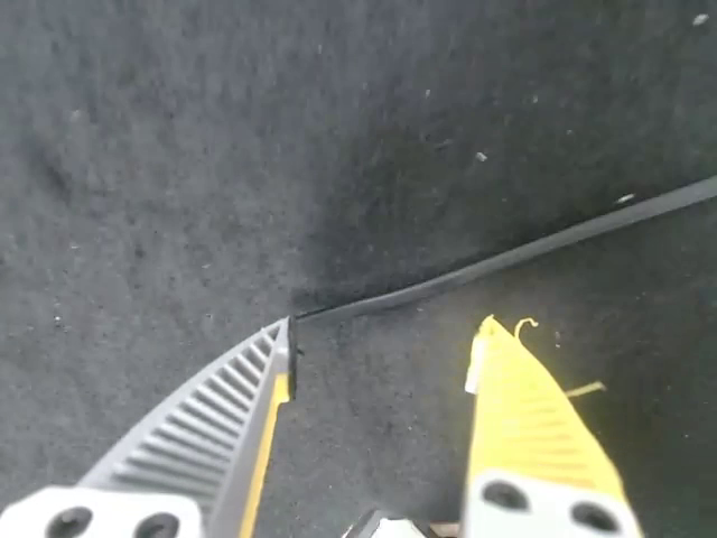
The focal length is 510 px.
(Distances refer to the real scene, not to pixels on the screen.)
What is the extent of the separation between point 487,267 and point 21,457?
162mm

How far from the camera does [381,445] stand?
162mm

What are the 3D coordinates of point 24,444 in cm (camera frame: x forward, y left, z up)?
(16.7, 10.5, -6.0)

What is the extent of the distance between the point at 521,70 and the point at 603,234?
0.159 feet

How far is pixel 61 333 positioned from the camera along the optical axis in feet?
0.489

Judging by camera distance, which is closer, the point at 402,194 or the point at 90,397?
the point at 402,194

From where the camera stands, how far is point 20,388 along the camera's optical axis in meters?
0.158

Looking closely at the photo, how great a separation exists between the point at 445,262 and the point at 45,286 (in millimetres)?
111

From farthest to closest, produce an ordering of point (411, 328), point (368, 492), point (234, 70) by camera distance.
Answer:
point (368, 492)
point (411, 328)
point (234, 70)

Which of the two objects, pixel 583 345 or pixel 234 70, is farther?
pixel 583 345

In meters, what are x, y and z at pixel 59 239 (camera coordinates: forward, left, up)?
(0.137, 0.076, 0.006)

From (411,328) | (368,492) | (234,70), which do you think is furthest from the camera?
(368,492)

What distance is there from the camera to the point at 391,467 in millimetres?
166

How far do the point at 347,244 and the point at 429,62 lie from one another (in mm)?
49

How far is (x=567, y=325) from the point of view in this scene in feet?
0.474

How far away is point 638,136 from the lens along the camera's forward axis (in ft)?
0.410

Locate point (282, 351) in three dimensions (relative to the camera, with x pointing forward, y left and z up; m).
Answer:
(0.110, 0.014, -0.019)

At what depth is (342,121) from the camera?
0.408 ft

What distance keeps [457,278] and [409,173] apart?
32mm

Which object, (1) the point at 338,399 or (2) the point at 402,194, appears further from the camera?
(1) the point at 338,399

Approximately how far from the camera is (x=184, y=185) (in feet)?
0.429

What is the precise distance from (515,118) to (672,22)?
0.130 feet

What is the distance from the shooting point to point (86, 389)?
0.157 meters
